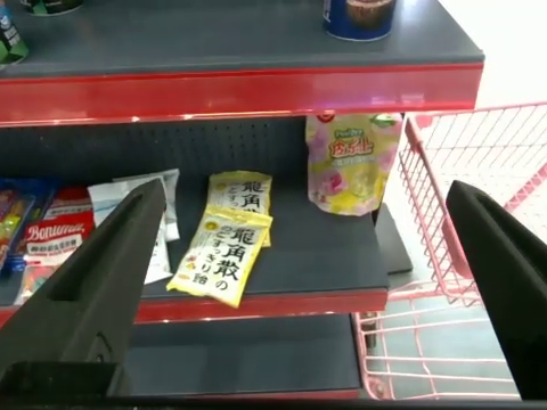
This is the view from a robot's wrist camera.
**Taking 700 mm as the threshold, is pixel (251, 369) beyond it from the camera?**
yes

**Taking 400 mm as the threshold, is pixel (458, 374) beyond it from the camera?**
yes

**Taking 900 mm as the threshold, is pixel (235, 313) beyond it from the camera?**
no

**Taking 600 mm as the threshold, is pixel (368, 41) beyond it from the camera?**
no

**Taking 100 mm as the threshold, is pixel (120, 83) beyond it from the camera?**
yes

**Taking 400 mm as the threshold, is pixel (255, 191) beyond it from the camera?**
yes

